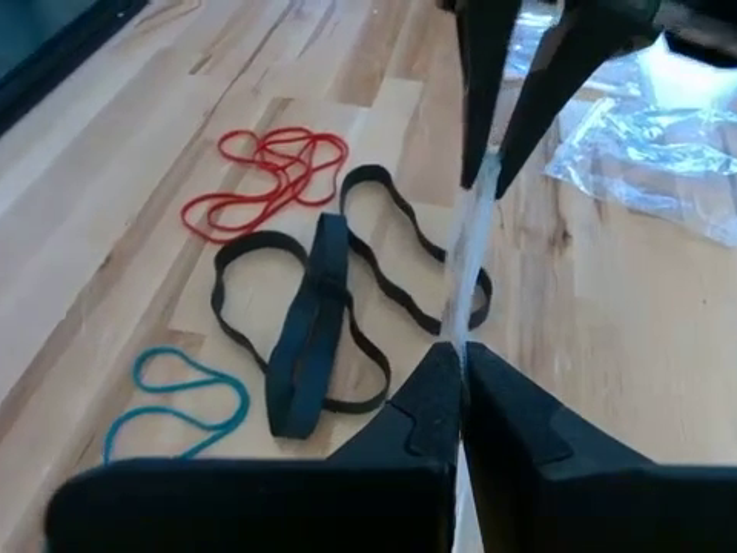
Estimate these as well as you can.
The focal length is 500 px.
lens-to-spot at pixel column 430, row 188 distance (mm)	381
lens-to-spot at pixel column 154, row 361 distance (mm)	295
lens-to-spot at pixel column 605, row 42 distance (mm)	164
lens-to-spot at pixel column 633, row 519 distance (mm)	36
